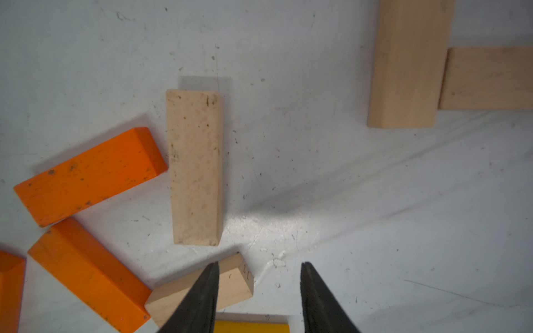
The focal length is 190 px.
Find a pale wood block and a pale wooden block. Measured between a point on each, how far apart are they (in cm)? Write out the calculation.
Pale wood block: at (413, 22), depth ~ 9.2 cm
Pale wooden block: at (195, 112), depth ~ 10.4 cm
Difference in the image plane ~ 11.9 cm
Depth difference = 10.4 - 9.2 = 1.2 cm
Distance = sqrt(difference in the image plane**2 + depth difference**2) = sqrt(11.9**2 + 1.2**2) = 12.0 cm
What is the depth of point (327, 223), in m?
0.130
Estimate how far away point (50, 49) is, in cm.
11.1
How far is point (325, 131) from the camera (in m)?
0.118
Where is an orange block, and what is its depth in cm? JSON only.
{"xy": [123, 162], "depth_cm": 11.1}
